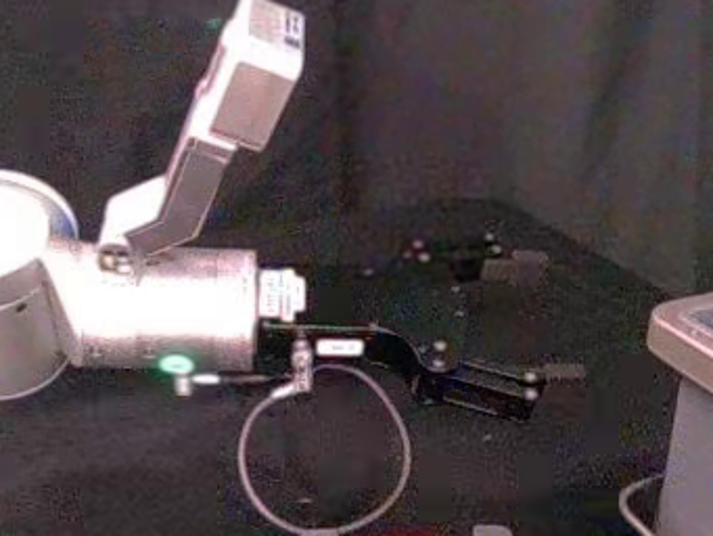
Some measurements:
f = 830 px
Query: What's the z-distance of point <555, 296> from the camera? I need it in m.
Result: 0.669
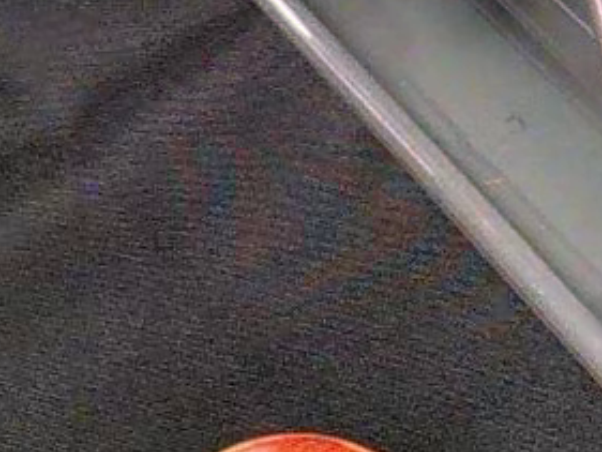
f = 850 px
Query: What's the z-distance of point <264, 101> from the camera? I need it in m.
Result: 0.226
